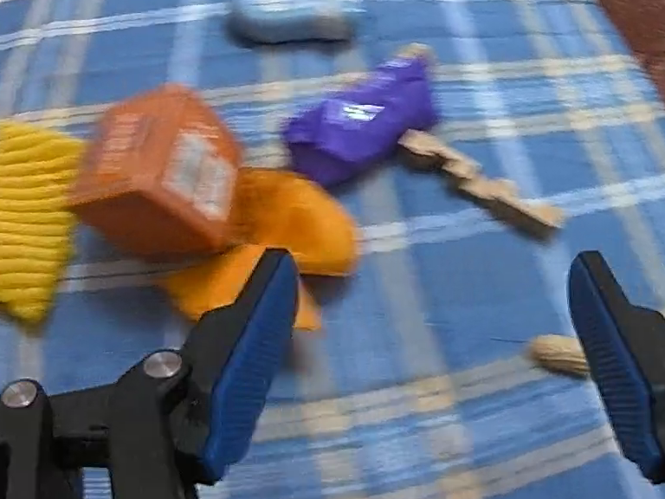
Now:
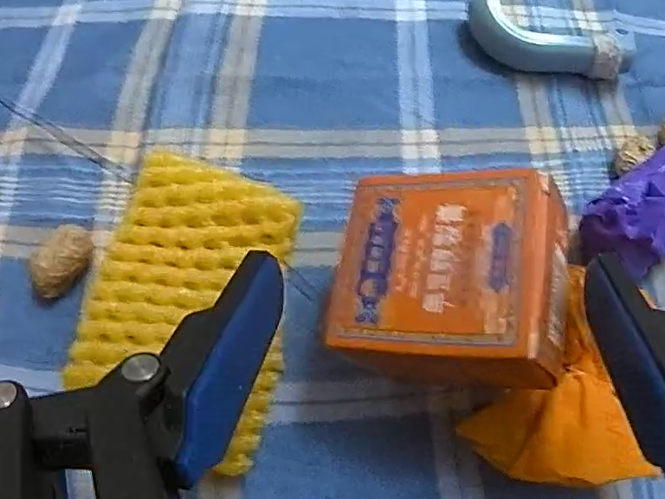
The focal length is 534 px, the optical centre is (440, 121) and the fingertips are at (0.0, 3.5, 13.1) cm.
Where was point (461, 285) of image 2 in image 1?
[121, 155]
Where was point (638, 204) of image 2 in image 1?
[311, 119]
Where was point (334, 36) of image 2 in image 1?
[137, 39]
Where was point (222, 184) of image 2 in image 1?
[42, 136]
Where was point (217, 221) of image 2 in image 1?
[36, 159]
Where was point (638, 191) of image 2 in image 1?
[315, 110]
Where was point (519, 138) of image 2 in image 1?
[253, 91]
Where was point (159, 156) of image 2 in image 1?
[15, 129]
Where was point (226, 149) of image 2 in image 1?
[57, 121]
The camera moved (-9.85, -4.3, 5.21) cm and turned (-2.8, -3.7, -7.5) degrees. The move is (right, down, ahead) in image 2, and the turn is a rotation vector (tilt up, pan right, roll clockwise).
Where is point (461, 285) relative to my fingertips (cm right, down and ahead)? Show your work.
Match in image 1: (121, 155)
Lens distortion: too large to triangulate
Depth by eye ≈ 10.6 cm
Right of the camera = (x − centre x) × depth / focal length = (461 − 440) × 10.6 / 534 = 0.4 cm
Down from the camera = (y − centre y) × depth / focal length = (285 − 121) × 10.6 / 534 = 3.3 cm
From the fingertips = (right, down, depth) − fingertips = (0.4, 3.3, 10.6) − (0.0, 3.5, 13.1) = (0.4, -0.2, -2.5) cm
Is that point where the fingertips would close? yes
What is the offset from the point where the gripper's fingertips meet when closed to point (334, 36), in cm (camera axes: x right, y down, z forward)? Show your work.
Match in image 1: (137, 39)
Lens distortion: too large to triangulate
Depth by eye ≈ 20.7 cm
Right of the camera = (x − centre x) × depth / focal length = (334 − 440) × 20.7 / 534 = -4.1 cm
Down from the camera = (y − centre y) × depth / focal length = (36 − 121) × 20.7 / 534 = -3.3 cm
From the fingertips = (right, down, depth) − fingertips = (-4.1, -3.3, 20.7) − (0.0, 3.5, 13.1) = (-4.1, -6.8, 7.6) cm
Is that point where the fingertips would close? no
